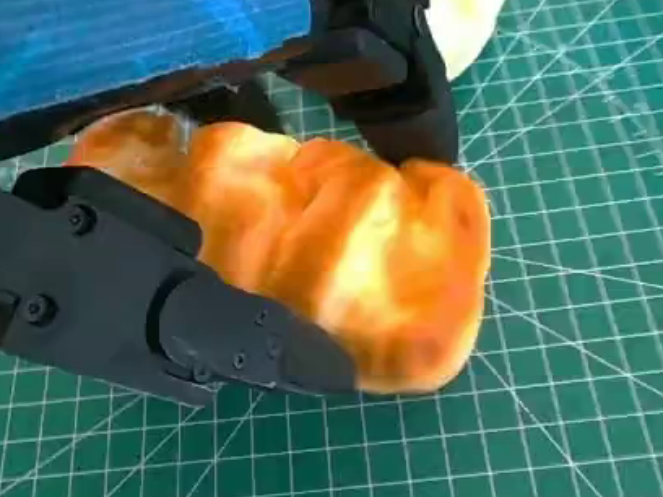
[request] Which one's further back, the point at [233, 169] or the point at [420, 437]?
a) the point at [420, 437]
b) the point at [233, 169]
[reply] a
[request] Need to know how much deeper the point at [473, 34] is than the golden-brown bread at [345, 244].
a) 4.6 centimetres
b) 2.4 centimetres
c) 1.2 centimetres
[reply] a
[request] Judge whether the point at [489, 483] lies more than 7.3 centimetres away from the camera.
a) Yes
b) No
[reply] a
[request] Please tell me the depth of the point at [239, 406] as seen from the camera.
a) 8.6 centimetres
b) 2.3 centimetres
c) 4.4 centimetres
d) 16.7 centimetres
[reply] d
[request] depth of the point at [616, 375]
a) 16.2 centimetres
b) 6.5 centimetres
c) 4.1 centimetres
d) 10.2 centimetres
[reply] a
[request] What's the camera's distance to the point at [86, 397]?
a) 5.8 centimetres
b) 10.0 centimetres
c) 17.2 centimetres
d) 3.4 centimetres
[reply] c
